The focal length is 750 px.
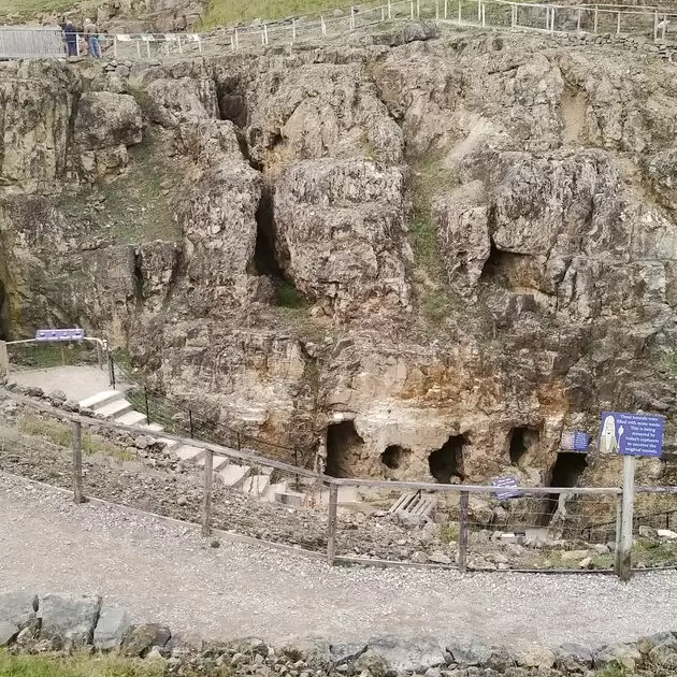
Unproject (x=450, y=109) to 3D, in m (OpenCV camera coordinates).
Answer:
(3.60, -7.35, 23.65)

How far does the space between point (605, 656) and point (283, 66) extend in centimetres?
2118

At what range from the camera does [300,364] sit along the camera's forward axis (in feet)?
69.7

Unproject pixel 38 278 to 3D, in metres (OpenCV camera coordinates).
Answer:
(-8.99, -1.80, 22.71)

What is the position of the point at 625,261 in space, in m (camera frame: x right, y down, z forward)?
(7.92, -2.12, 20.37)

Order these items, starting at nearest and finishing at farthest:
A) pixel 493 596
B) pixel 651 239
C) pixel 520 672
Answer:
pixel 520 672
pixel 493 596
pixel 651 239

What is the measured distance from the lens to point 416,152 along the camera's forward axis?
23638mm

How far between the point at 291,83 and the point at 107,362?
10.6 m

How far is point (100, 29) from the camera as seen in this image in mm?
34357

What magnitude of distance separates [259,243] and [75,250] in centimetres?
555

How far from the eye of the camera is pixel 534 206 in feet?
68.3

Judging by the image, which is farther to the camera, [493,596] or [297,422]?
[297,422]

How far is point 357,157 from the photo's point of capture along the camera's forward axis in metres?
22.1

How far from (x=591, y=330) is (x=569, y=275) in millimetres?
1620

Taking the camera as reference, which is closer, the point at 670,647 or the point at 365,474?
the point at 670,647

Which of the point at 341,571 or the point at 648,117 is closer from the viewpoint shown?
the point at 341,571

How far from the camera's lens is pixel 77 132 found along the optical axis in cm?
2356

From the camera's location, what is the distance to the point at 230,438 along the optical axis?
68.8 feet

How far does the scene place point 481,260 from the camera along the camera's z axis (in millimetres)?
21433

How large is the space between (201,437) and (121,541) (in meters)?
10.2

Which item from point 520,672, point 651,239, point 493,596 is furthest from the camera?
point 651,239

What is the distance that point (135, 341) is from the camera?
22.2m
